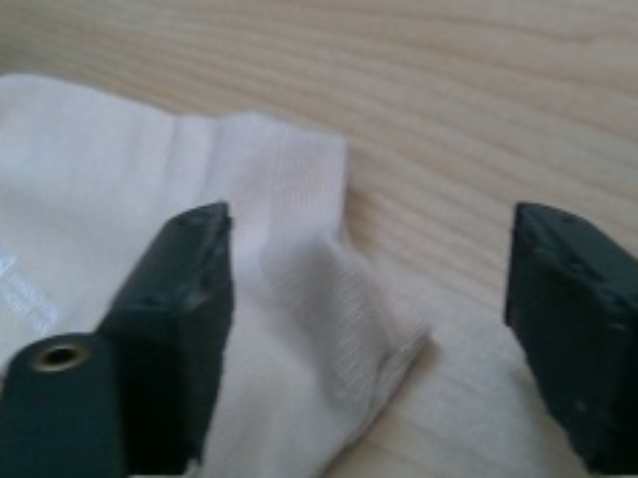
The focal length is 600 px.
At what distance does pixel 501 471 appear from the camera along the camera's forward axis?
10.8 cm

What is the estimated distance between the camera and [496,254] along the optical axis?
13.2 cm

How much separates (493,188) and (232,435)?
81 mm

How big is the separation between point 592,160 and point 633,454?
82 millimetres

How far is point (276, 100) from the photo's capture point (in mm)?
184

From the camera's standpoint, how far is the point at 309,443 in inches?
4.57

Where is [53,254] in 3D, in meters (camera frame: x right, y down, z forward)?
(-0.071, 0.004, 0.160)

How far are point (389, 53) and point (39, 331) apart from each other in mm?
124

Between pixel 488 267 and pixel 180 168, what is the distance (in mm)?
79

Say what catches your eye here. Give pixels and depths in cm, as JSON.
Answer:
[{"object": "sock", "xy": [56, 218], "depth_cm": 16.2}]

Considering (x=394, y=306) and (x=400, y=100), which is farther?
(x=400, y=100)

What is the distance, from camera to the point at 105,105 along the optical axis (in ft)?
0.563

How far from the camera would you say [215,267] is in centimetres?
8.3

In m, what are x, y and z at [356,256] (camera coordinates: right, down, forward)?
(0.008, 0.004, 0.123)

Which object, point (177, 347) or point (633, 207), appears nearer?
point (177, 347)

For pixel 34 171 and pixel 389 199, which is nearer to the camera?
pixel 389 199

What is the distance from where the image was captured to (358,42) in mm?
188

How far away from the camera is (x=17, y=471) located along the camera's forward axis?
0.051 meters
